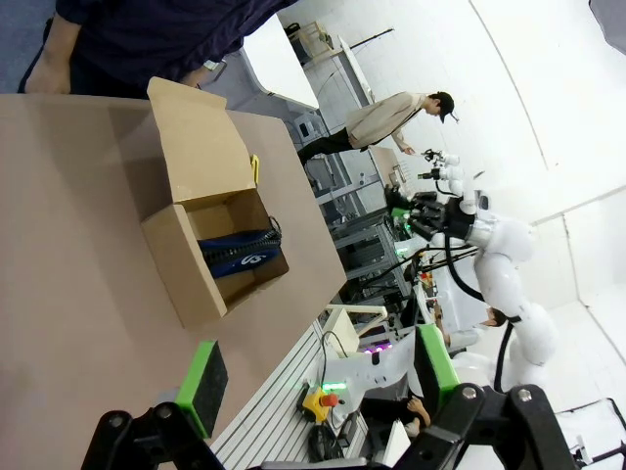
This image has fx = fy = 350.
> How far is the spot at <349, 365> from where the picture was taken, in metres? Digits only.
1.051
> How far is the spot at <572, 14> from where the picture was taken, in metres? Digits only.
2.749
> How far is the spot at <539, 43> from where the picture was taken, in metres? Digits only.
3.082
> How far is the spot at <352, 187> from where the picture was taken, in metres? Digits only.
2.628
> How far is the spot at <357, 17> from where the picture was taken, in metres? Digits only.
3.870
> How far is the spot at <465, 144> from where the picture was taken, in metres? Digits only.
3.824
